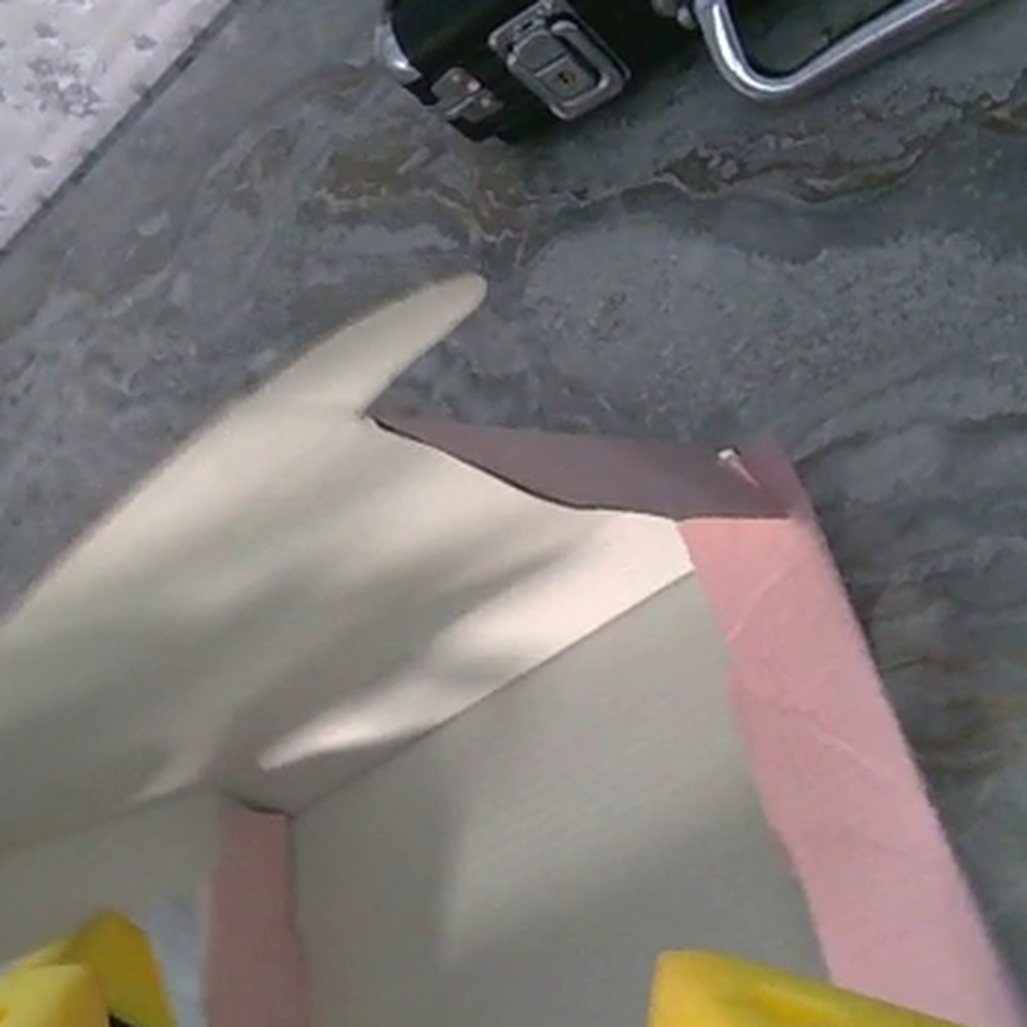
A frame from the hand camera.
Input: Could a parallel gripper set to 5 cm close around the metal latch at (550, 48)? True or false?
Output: true
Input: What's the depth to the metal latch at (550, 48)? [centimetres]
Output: approximately 33.6 cm
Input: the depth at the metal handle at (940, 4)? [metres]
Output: approximately 0.279 m
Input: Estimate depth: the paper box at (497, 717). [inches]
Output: approximately 12.9 in
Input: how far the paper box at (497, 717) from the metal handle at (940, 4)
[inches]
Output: approximately 8.4 in
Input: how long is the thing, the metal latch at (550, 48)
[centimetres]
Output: approximately 3.8 cm
